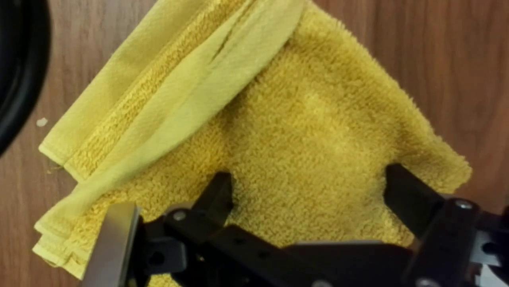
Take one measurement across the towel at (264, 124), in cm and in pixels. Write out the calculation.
True size ≈ 19.3 cm
Edge pixels: (39, 146), (419, 109)
Size in the image = √((419 - 39)² + (146 - 109)²) = 382 px
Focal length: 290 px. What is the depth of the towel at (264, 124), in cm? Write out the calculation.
Depth = focal length · true size / size in the image = 290 · 19.3 / 382 = 14.7 cm
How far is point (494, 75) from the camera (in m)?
0.163
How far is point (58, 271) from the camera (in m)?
0.159
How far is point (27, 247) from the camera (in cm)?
15.7
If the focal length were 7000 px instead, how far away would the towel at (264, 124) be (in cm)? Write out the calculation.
Depth = focal length · true size / size in the image = 7000 · 19.3 / 382 = 353.7 cm
